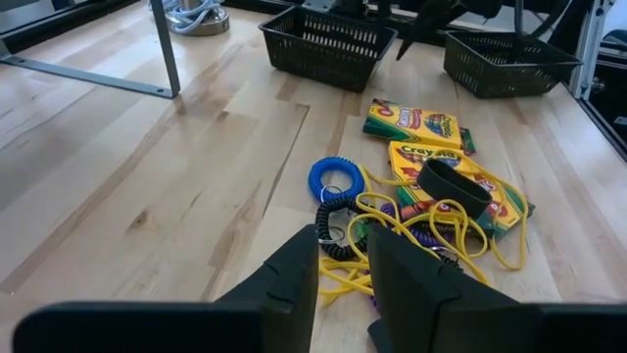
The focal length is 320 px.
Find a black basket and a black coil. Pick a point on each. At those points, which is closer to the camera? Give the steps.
Black basket: at (327, 48), depth ≈ 37.4 cm
Black coil: at (340, 253), depth ≈ 21.9 cm
Compare the depths: 21.9 < 37.4
Closer to the camera: black coil
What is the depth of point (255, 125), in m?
0.328
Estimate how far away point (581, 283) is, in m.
0.231
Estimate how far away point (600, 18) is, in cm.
46.8
